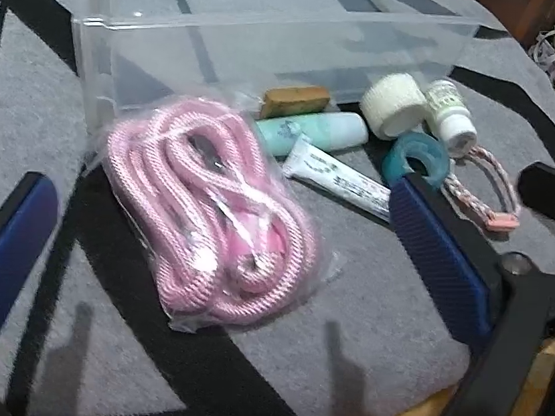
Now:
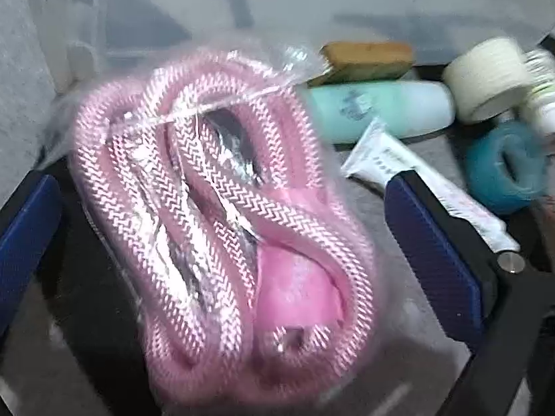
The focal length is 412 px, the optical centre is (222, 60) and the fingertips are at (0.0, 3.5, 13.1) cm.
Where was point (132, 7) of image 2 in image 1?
[134, 74]
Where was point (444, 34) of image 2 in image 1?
[365, 80]
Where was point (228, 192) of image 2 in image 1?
[205, 178]
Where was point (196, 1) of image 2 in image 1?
[176, 68]
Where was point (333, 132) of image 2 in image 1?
[274, 148]
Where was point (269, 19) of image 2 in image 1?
[229, 76]
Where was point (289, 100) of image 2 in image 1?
[241, 125]
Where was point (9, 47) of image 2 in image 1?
[51, 104]
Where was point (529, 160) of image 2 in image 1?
[435, 159]
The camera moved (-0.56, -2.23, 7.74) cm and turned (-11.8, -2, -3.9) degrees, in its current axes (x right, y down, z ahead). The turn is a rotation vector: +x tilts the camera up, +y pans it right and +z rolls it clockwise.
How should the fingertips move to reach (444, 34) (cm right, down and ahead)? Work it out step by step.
Match in image 1: (365, 80)
Lens distortion: too large to triangulate
Depth: about 16.3 cm
Right of the camera: about 9.8 cm
Down from the camera: about -1.2 cm
From the fingertips = (right, down, depth) - fingertips = (9.8, -1.2, 16.3) - (0.0, 3.5, 13.1) = (9.8, -4.7, 3.2) cm
Between the fingers? no
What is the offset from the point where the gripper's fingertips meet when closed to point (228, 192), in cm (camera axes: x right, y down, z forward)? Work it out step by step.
Match in image 1: (205, 178)
Lens distortion: small
Without the rotation = (205, 178) rotated by (11.8, 2, 3.9) degrees = (215, 89)
Parallax in y = 89 - 192 = -103 px
Pixels from centre = 89 - 60 = 29 px
Depth = (focal length * move down - pixels from centre * move ahead) / parallax = (412 * (-2.23) - 29 * 7.74) / (-103) = (-918.76 - 224.46) / (-103) = -1143.22 / (-103) = 11.1 cm
Right of the camera = (x - centre x) * depth / focal length = (228 - 222) * 11.1 / 412 = 0.2 cm
Down from the camera = (y - centre y) * depth / focal length = (192 - 60) * 11.1 / 412 = 3.6 cm
From the fingertips = (right, down, depth) - fingertips = (0.2, 3.6, 11.1) - (0.0, 3.5, 13.1) = (0.2, 0.1, -2.0) cm
Between the fingers? yes
